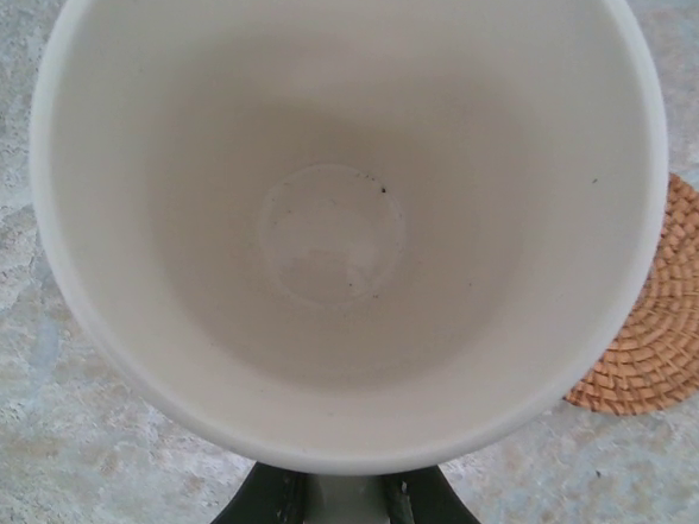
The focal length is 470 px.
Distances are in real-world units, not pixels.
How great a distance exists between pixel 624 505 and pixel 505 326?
0.545ft

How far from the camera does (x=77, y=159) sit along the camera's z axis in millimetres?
64

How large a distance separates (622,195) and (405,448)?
4.6 cm

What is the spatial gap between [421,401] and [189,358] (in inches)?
1.34

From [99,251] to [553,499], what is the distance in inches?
7.71

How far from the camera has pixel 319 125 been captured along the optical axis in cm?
12.4

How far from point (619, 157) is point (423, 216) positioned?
62mm

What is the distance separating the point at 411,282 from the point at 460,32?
0.203ft

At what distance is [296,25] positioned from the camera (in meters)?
0.092

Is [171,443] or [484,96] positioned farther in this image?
[171,443]

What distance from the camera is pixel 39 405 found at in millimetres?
177

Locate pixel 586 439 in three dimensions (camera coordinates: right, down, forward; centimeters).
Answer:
(9.7, 7.3, 19.1)

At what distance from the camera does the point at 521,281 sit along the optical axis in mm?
82

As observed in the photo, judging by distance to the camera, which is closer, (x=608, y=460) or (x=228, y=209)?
(x=228, y=209)

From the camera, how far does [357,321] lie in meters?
0.125

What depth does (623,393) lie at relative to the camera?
189 mm

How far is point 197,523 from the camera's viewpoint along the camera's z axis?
0.175 metres

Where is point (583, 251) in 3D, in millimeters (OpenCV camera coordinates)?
(35, -2, 71)

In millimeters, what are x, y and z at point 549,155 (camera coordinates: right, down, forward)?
(34, -18, 81)

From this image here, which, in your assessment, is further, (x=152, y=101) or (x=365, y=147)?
(x=365, y=147)

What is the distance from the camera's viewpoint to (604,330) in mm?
61

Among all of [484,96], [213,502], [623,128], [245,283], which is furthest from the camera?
[213,502]

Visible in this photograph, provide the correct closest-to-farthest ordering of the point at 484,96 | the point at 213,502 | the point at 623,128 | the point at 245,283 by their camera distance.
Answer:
the point at 623,128, the point at 484,96, the point at 245,283, the point at 213,502
